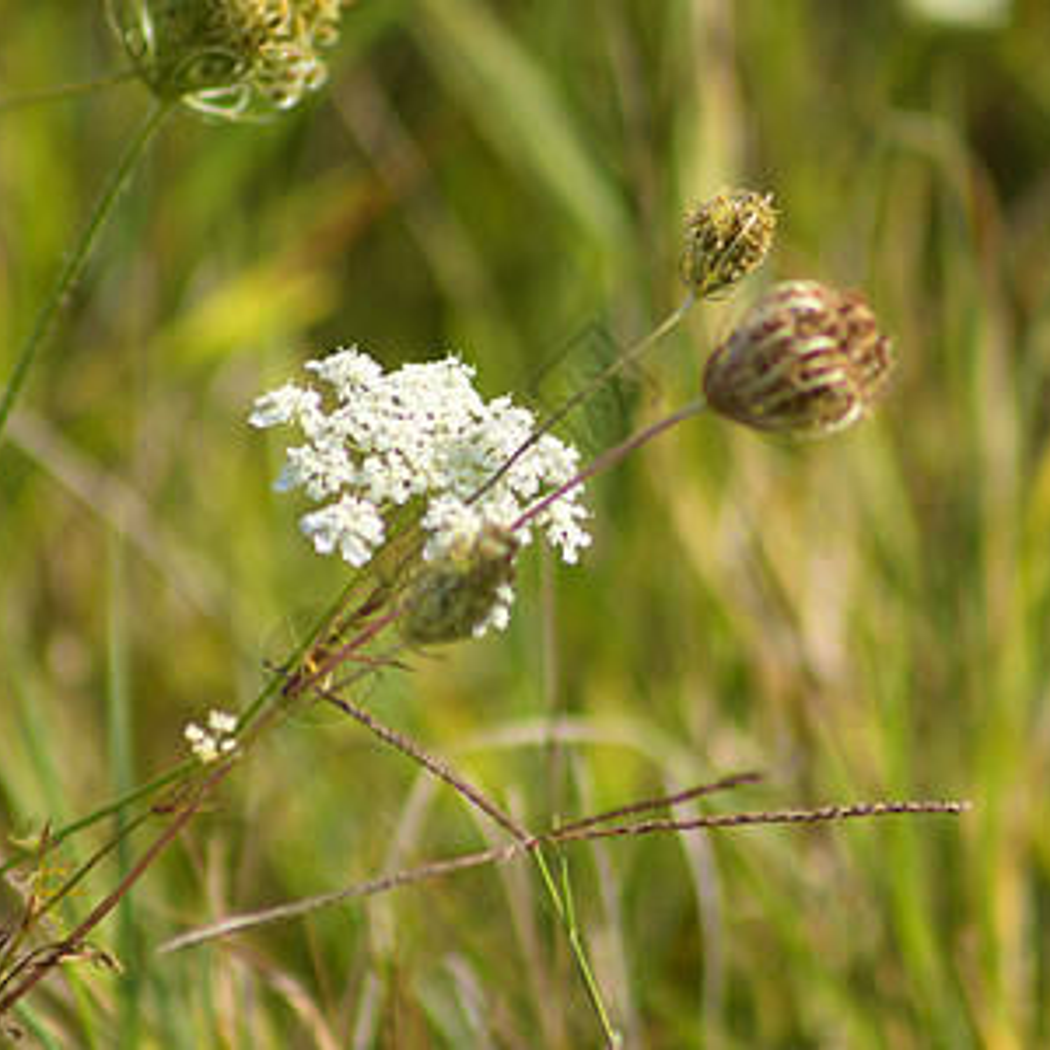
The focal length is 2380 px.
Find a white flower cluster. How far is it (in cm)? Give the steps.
Position in the image: (418, 460)
Opposite edges: (253, 418), (589, 512)
Span in the image = sqrt((589 - 253)**2 + (512 - 418)**2) = 349 px
True span ~ 6.0 cm
Depth = focal length * true span / span in the image = 2380 * 6.0 / 349 = 40.9 cm
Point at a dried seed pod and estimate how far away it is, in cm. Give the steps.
Position in the image: (799, 362)
Opposite edges: (708, 400), (876, 330)
Span in the image = sqrt((876 - 708)**2 + (400 - 330)**2) = 182 px
True span ~ 3.1 cm
Depth = focal length * true span / span in the image = 2380 * 3.1 / 182 = 40.5 cm
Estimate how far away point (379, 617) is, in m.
0.407
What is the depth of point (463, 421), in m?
0.409
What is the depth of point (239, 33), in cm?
43.3
